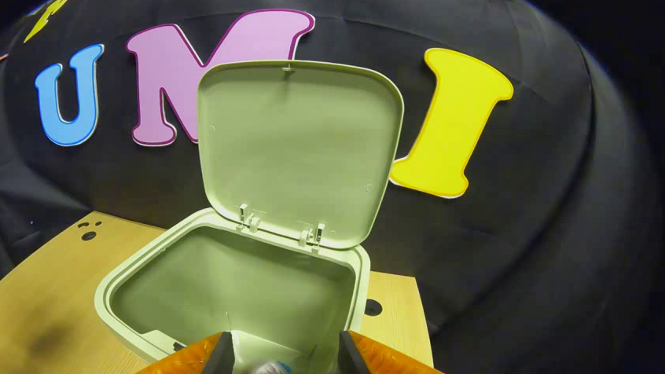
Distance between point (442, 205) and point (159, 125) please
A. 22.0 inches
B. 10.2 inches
A. 22.0 inches
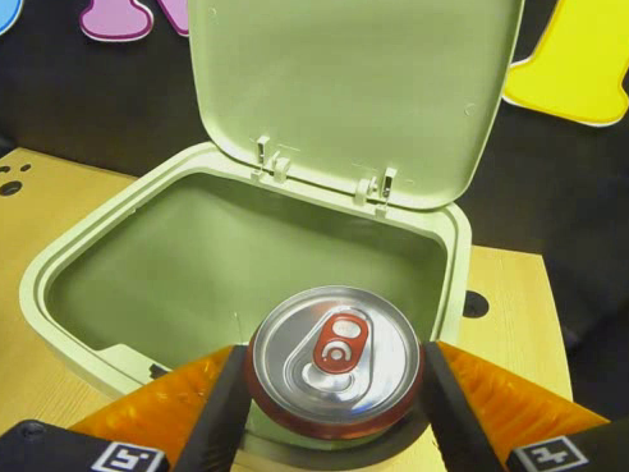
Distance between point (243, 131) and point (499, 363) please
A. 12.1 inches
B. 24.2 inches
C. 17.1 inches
C. 17.1 inches
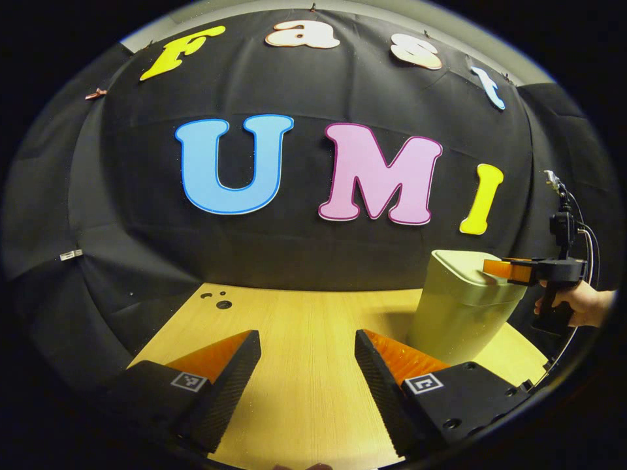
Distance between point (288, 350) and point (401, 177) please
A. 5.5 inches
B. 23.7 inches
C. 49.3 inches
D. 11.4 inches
B. 23.7 inches
